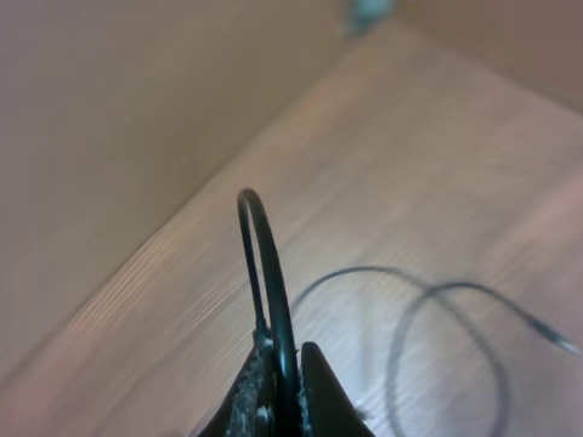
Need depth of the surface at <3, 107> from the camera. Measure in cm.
36.9 cm.

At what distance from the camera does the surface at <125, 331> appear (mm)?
569 mm.

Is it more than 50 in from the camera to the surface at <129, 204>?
Nope.

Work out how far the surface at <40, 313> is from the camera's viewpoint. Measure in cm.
55.7 cm.

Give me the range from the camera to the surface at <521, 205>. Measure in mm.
476 mm.

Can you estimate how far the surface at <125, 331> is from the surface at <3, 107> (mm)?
336 mm.

